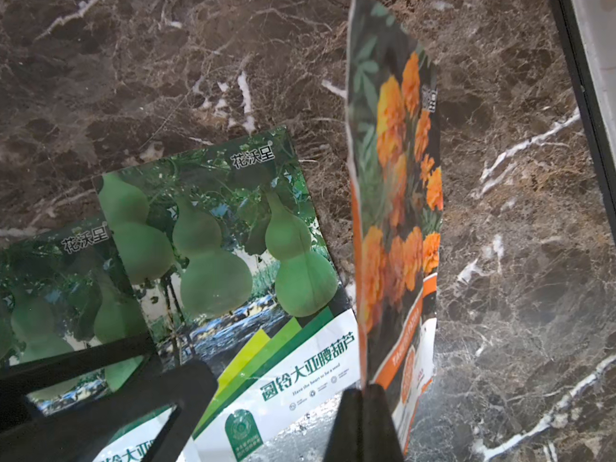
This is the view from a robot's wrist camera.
Depth reading at point column 318, row 397? Roughly is fine.
Roughly 23 cm from the viewpoint.
Give me the range from the camera to point column 448, row 352. Roughly is fine.
I'd estimate 22 cm.
Which is nearer to us in this shot, point column 444, row 162 or point column 73, row 418?
Point column 73, row 418 is closest.
How far is point column 109, row 338 from me, looking through this camera? Roughly is fine.
23 cm or so.
